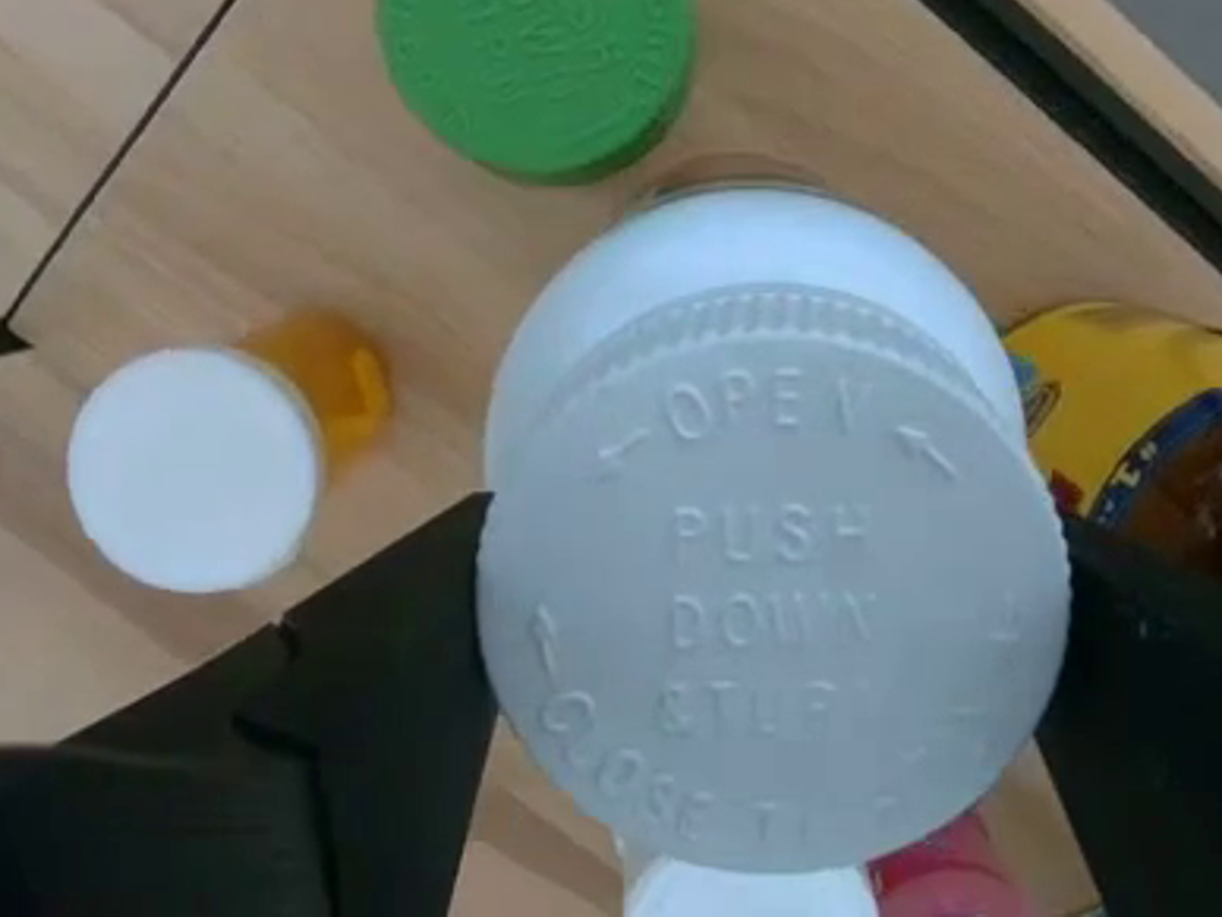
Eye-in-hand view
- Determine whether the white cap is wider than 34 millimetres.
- Yes
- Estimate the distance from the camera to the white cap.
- 181 millimetres
